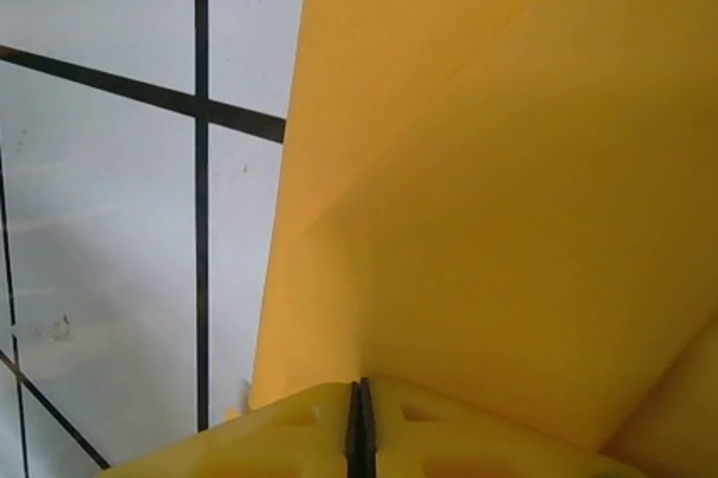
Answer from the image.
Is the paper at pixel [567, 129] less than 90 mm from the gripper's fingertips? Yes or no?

Yes

